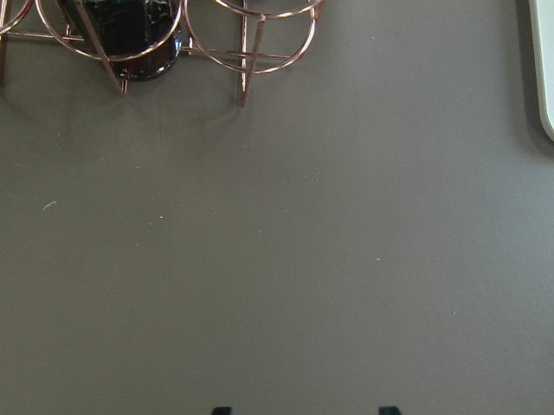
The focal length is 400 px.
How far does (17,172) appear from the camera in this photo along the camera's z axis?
11.06 inches

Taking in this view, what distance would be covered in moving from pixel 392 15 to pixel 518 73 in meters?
0.128

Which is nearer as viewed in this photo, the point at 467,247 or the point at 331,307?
the point at 331,307

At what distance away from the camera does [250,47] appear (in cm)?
32.5

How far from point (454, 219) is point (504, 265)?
58 mm

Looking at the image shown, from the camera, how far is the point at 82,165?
28.9 cm

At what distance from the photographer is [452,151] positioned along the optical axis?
34.2cm

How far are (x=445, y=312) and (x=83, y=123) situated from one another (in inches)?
12.28

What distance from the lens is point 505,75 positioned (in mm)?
364

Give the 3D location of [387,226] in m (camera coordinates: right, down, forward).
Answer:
(0.088, 0.013, 0.322)

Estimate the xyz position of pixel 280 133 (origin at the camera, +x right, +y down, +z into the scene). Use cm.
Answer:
(0.3, -6.1, 31.9)

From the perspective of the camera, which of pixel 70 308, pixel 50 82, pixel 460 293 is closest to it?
pixel 70 308

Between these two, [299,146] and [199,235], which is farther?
[299,146]

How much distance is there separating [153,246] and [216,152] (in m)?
0.084

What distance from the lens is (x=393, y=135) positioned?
33.5 centimetres

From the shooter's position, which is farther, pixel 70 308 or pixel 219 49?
pixel 219 49

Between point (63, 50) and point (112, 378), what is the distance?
240mm

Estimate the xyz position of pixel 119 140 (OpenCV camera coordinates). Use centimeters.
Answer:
(-11.7, -5.1, 29.7)

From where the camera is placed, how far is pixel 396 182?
0.329 meters

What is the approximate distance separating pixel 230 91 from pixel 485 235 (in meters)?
0.240

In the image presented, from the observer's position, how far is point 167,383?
27.8 cm

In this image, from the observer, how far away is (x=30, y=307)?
0.270 metres

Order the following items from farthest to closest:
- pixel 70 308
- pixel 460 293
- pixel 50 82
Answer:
pixel 460 293, pixel 50 82, pixel 70 308
